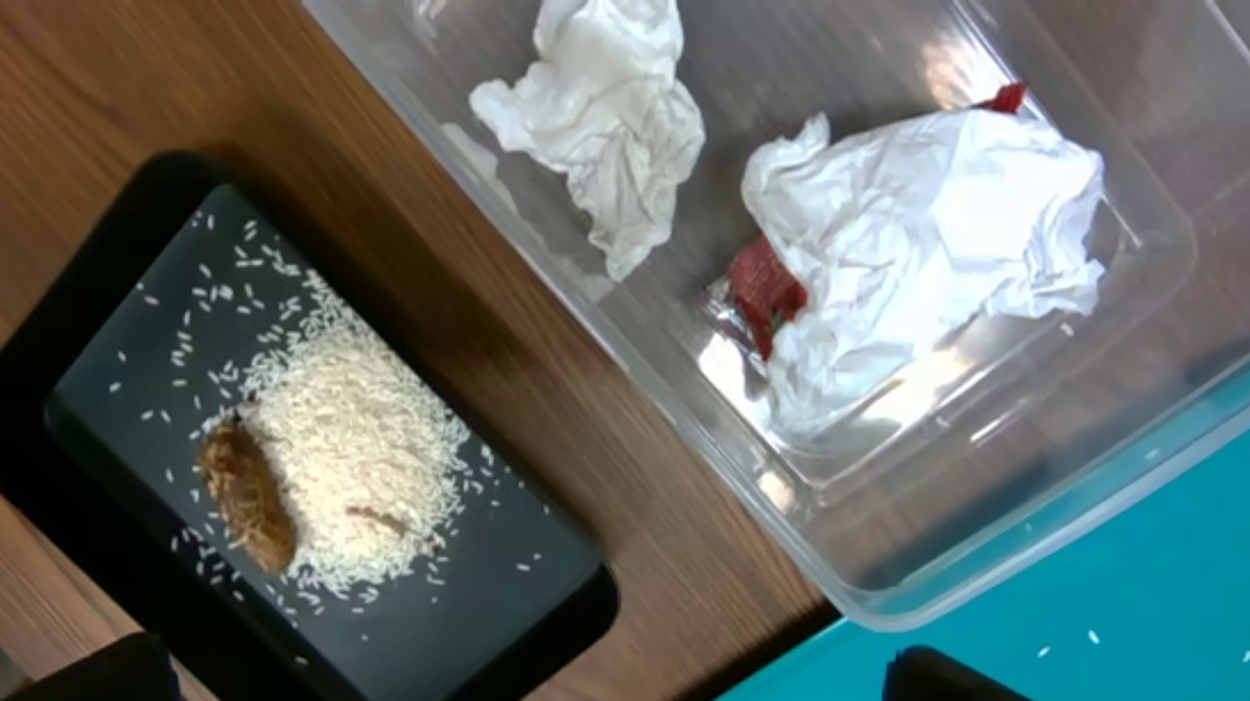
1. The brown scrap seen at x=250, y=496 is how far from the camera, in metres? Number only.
0.344
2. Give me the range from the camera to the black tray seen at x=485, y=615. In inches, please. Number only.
14.3
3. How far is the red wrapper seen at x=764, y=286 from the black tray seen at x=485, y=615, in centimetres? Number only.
20.2
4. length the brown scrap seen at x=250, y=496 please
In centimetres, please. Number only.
7.3
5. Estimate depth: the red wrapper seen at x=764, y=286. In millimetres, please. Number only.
275
